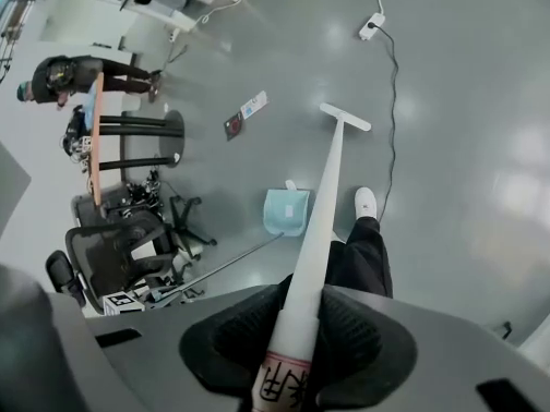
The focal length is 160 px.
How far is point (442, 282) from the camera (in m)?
0.705
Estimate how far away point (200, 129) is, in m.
1.185
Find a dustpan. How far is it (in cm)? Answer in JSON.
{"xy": [286, 207], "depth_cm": 96.0}
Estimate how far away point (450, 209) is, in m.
0.645
